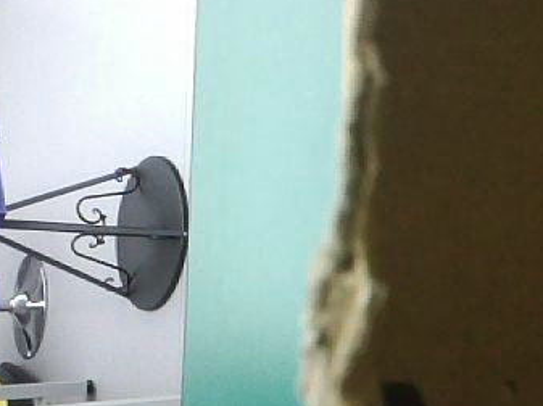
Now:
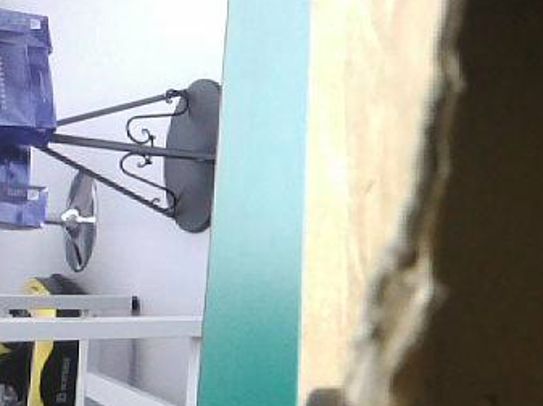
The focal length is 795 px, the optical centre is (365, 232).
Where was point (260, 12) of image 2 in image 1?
[234, 101]
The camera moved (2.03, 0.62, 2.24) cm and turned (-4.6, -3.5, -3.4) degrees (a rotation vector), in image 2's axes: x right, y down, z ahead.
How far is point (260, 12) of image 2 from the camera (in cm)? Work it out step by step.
Match in image 1: (234, 101)
Lens distortion: small
With the camera's turn undone = (234, 101) rotated by (4.6, 3.5, 3.4) degrees = (292, 30)
Disparity in x = 292 − 260 = 32 px
Pixels from centre = 292 − 365 = -73 px
Depth = (focal length × move right − pixels from centre × move ahead) ÷ disparity = (795 × 2.03 − (-73) × 2.24) ÷ 32 = (1613.85 − (-163.52)) ÷ 32 = 1777.37 ÷ 32 = 55.5 cm
